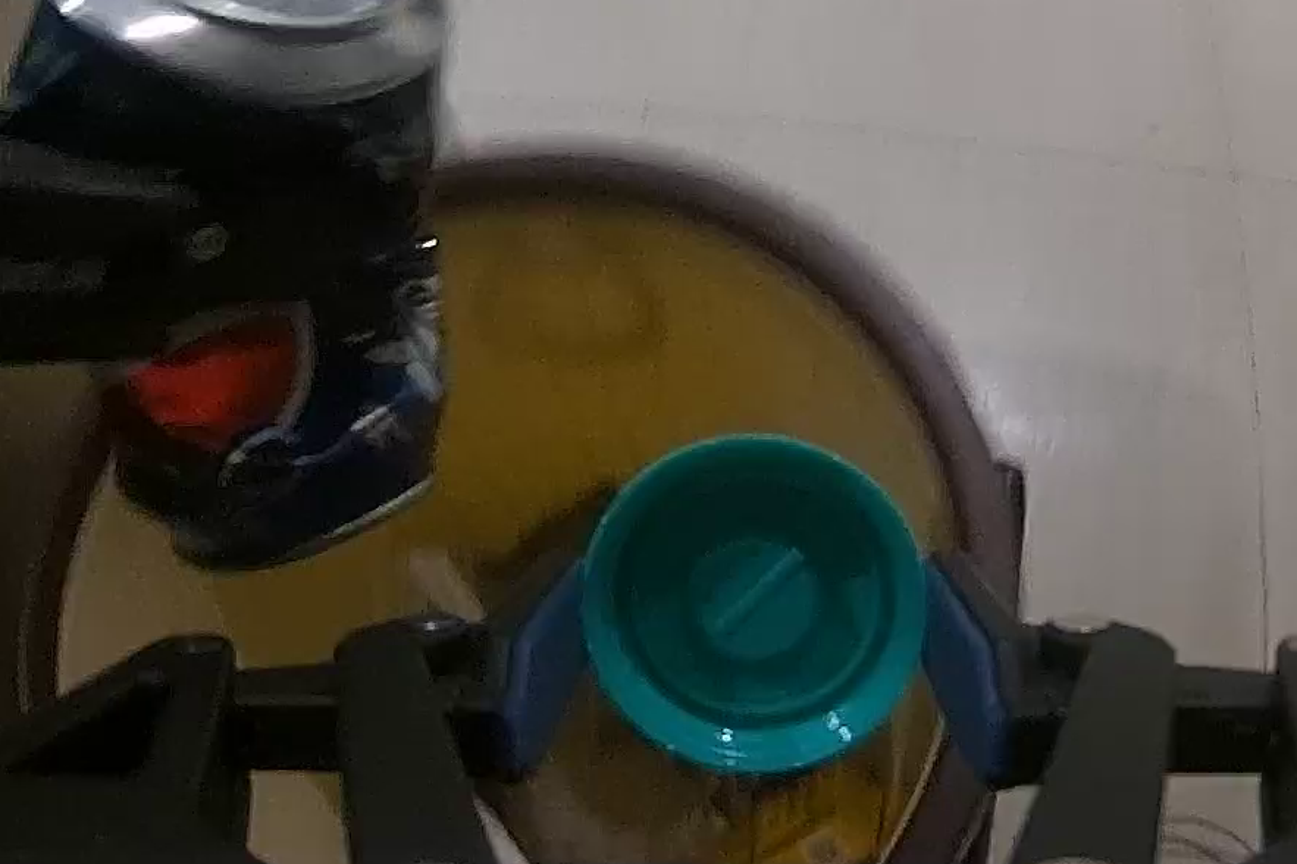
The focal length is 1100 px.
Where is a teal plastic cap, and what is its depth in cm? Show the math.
Location: (751, 570)
Edges: (753, 435), (753, 772)
Apparent size = 772 - 435 = 337 px
True size ~ 4.2 cm
Distance from the camera = focal length * true size / apparent size = 1100 * 4.2 / 337 = 13.7 cm
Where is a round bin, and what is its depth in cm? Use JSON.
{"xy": [629, 304], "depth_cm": 32.7}
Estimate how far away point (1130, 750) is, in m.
0.073
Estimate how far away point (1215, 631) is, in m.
0.700
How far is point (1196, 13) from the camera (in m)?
1.058
